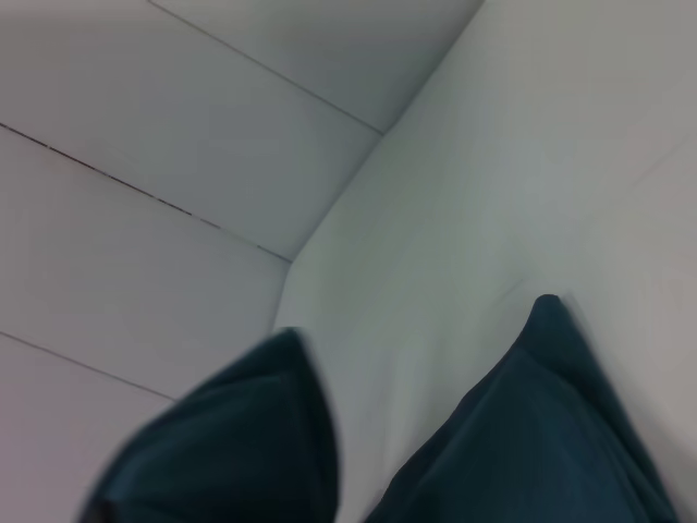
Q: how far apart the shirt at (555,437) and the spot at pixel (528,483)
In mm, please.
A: Around 33 mm.
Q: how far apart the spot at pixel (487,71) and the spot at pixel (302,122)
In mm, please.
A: Around 415 mm.
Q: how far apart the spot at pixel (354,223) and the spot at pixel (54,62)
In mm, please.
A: Around 565 mm.
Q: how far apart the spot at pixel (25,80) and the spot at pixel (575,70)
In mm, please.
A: Around 941 mm.
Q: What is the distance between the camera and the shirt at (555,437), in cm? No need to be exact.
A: It's roughly 39 cm from the lens.
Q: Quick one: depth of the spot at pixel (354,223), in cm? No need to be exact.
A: Somewhere near 106 cm.
